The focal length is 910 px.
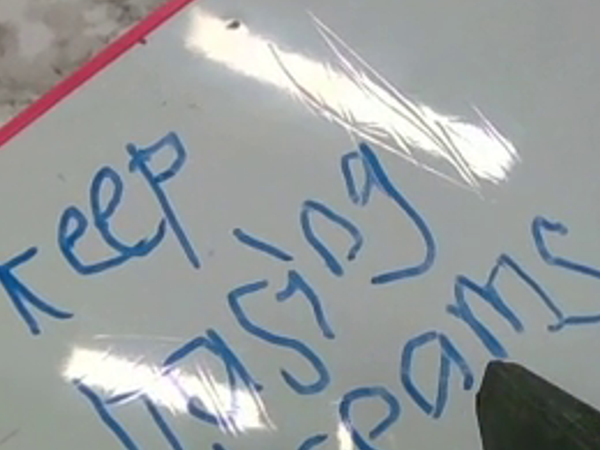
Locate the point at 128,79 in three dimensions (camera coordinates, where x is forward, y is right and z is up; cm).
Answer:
(36.2, -6.9, 5.8)

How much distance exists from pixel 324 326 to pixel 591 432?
23.2cm

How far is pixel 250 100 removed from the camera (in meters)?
0.361

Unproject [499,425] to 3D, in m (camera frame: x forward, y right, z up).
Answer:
(0.140, 0.031, -0.031)

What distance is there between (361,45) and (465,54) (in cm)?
4.1

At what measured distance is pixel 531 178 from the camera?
35.5 centimetres

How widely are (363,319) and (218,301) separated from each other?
56 mm

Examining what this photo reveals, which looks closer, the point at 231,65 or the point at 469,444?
the point at 469,444

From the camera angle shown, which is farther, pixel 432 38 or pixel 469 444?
pixel 432 38

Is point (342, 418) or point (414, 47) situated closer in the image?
point (342, 418)

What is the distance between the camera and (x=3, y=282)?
346 millimetres

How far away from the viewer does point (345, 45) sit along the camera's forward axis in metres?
0.365

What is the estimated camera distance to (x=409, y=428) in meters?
0.336

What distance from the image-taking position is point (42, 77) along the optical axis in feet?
2.134

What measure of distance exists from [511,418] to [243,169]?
0.232 meters

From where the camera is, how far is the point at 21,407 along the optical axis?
1.104ft

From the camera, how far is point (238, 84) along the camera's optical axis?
362 millimetres

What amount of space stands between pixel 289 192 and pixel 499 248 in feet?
0.271

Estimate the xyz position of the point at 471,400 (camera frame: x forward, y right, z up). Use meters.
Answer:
(0.338, 0.064, -0.065)

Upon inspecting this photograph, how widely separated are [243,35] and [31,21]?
388 millimetres

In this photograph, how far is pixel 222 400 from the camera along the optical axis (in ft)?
1.107
